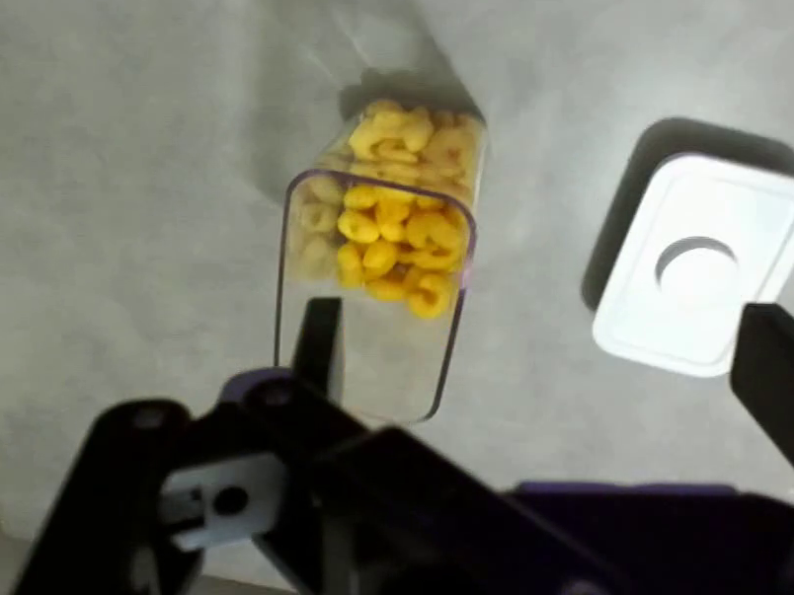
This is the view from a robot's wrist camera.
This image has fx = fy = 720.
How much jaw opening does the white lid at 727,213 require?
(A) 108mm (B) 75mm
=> (A) 108mm
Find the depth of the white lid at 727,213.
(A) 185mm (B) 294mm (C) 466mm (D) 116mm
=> (C) 466mm
